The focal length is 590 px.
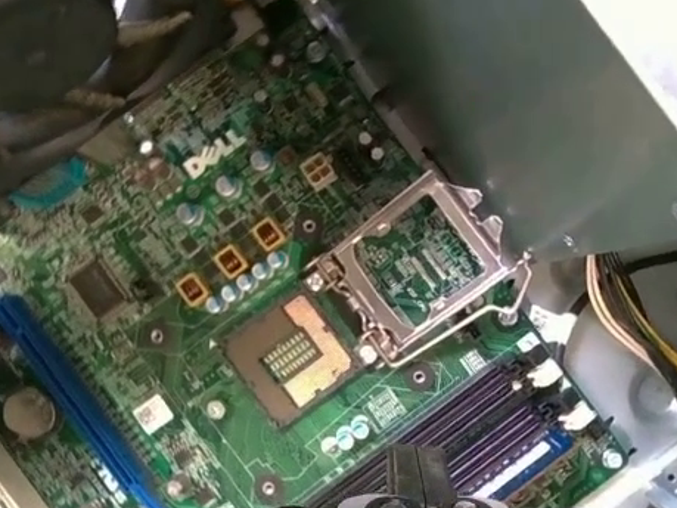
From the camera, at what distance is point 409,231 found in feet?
0.772

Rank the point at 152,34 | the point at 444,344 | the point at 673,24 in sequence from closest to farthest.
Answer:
the point at 673,24, the point at 152,34, the point at 444,344

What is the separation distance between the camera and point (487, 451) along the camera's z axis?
8.80 inches

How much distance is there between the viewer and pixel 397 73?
217 mm

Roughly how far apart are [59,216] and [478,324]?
0.174 metres

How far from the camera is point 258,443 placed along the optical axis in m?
0.232

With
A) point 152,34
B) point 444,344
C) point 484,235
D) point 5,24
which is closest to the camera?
point 5,24

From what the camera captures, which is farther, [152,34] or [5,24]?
[152,34]

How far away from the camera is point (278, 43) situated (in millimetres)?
240

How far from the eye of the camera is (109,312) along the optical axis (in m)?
0.237

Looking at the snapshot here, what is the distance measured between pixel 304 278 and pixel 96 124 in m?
0.092

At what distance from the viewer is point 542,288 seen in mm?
241

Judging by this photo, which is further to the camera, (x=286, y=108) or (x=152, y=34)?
(x=286, y=108)

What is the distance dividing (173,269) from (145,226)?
21 millimetres

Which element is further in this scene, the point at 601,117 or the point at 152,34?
the point at 152,34

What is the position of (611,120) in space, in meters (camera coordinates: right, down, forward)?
(0.052, -0.025, 0.109)

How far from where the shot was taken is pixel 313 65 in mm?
241

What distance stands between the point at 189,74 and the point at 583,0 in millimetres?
182

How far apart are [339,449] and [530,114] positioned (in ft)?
0.497

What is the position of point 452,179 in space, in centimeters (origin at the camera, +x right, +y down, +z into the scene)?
(4.7, -3.0, 23.9)

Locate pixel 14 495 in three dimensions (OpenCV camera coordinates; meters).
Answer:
(-0.123, 0.092, 0.223)

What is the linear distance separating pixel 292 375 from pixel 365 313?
3.9cm

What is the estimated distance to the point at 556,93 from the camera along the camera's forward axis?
0.122 metres
